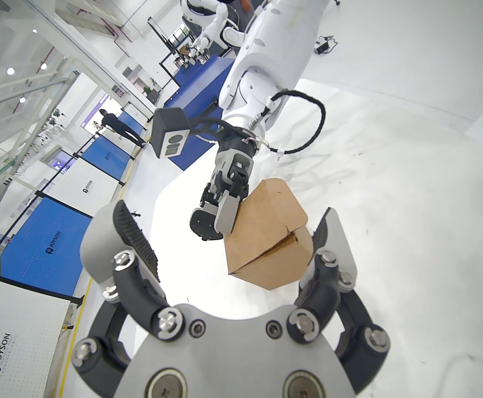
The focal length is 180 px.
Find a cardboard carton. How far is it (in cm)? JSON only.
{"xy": [269, 248], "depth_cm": 16.2}
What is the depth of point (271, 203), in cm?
18.0
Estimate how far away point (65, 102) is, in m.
5.358
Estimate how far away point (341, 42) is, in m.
1.871
